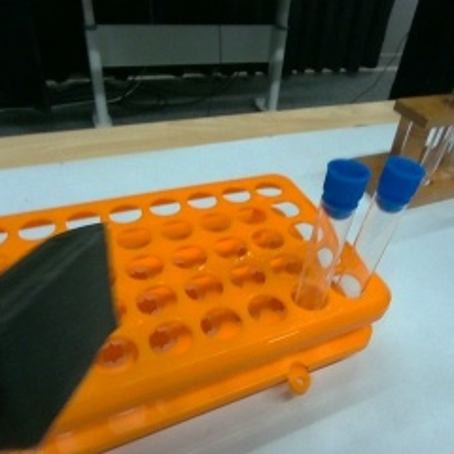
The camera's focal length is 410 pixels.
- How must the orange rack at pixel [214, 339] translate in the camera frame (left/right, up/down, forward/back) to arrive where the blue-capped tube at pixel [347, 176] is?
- right by 51 mm / up by 66 mm / back by 21 mm
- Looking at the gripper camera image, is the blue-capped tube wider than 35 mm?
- no
